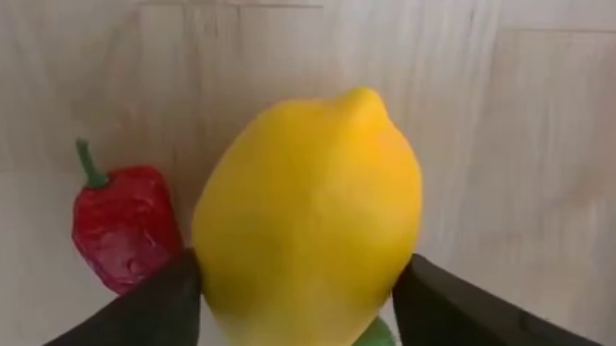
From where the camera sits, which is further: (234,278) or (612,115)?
(612,115)

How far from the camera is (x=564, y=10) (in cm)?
13.1

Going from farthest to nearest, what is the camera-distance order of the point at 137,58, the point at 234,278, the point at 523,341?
the point at 137,58
the point at 234,278
the point at 523,341

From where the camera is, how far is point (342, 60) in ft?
0.410

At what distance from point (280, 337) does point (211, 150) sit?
57 mm

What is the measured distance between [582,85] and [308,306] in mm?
106

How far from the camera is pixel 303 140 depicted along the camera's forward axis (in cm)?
9.0

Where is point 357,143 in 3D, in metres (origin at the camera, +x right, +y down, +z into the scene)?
(0.009, -0.006, 0.089)

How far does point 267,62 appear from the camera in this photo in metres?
0.122

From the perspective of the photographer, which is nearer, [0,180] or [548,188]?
[0,180]

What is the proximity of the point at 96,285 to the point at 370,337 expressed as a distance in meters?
0.085

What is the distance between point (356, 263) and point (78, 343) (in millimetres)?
53

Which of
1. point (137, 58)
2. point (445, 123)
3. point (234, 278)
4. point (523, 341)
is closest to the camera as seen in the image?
point (523, 341)

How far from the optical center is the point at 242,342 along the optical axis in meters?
0.098

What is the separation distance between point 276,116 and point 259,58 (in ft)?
0.106

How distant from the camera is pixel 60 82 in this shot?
4.48 inches

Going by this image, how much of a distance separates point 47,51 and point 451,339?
0.115 metres

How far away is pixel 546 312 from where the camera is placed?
0.545ft

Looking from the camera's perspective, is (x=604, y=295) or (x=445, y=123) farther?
(x=604, y=295)

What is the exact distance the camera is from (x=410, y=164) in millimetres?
97

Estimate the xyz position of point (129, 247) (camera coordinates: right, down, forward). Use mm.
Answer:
(-46, 19, 110)

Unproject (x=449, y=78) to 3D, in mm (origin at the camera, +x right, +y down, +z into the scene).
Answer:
(39, -26, 132)

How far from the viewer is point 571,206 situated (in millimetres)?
153
